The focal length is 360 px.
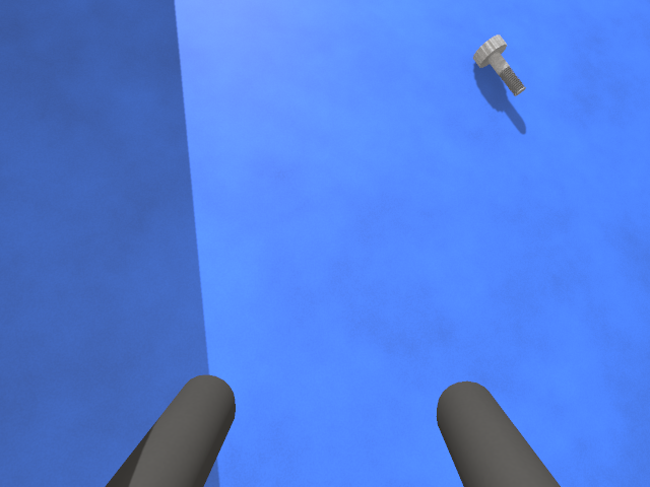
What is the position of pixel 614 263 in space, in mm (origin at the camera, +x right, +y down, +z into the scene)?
(176, 12, 222)

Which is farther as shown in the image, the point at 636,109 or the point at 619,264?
the point at 636,109

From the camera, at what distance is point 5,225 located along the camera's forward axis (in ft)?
0.543

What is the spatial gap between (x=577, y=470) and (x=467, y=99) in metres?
0.216

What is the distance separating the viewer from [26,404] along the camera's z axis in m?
0.149

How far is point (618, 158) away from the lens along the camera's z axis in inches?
9.64

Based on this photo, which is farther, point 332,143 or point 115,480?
point 332,143

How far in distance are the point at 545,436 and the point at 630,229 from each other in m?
0.142

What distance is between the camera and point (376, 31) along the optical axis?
23.6 centimetres

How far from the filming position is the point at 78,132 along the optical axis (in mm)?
183

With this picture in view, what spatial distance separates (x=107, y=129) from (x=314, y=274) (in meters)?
0.129

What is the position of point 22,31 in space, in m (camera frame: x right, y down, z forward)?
(-0.159, -0.112, 0.192)

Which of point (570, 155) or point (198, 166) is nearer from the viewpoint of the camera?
point (198, 166)

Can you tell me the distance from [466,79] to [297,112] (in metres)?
0.118

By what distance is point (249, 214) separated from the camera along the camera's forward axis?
0.188 m

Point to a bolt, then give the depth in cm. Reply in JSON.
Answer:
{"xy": [498, 63], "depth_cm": 23.2}

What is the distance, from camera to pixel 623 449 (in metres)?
0.191

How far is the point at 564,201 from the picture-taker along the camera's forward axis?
0.745 feet
